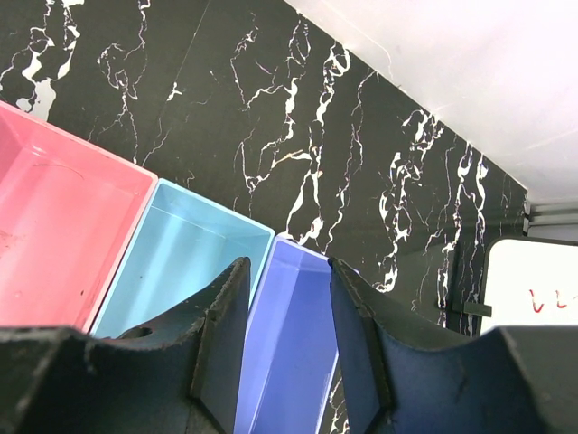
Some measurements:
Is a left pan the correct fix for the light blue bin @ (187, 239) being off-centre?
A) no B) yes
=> B) yes
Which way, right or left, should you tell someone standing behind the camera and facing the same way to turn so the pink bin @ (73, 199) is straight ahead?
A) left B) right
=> A) left
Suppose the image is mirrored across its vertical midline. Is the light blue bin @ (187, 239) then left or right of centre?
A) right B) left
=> A) right
